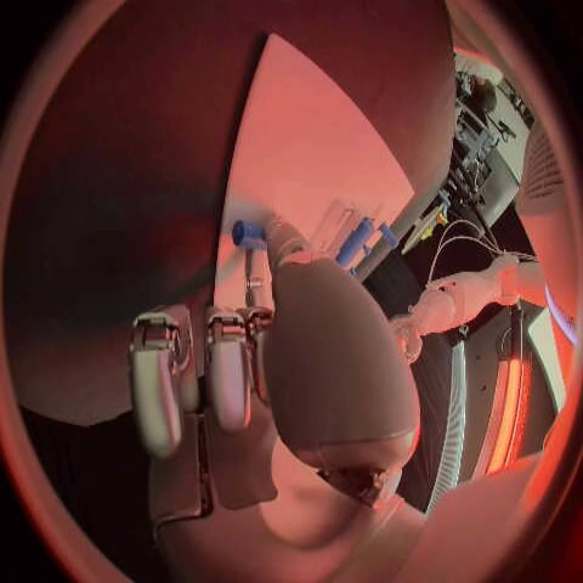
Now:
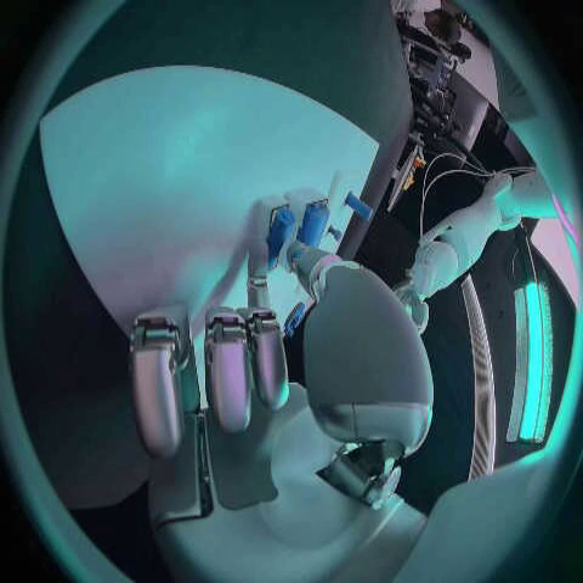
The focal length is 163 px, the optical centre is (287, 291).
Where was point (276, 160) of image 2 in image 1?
[356, 178]
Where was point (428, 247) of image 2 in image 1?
[432, 292]
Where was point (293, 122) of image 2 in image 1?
[373, 158]
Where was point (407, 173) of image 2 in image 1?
[428, 224]
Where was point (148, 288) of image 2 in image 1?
[257, 217]
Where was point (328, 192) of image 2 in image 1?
[373, 215]
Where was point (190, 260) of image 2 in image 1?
[288, 215]
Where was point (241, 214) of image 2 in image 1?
[325, 202]
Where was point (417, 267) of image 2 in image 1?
[419, 306]
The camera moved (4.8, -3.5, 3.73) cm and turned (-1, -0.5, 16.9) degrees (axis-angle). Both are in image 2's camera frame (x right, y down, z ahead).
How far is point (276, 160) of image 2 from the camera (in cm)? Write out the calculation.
In image 1: (356, 178)
Lens distortion: too large to triangulate
Depth by eye ~ 10.1 cm
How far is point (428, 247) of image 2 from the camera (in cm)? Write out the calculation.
In image 1: (432, 292)
Lens distortion: too large to triangulate
Depth by eye ~ 28.4 cm
